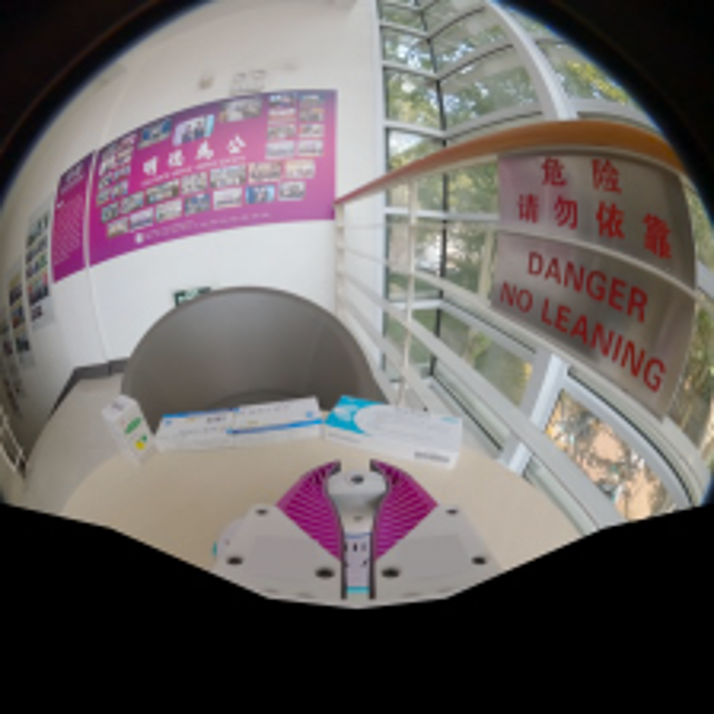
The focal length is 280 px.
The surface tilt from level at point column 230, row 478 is 0 degrees.
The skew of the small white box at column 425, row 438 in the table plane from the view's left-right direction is 20 degrees.
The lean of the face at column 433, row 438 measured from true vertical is 86 degrees.
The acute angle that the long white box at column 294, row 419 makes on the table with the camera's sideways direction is 15 degrees.
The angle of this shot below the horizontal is 26 degrees.
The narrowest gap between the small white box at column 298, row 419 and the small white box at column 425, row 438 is 8 mm.
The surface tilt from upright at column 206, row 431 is 87 degrees.
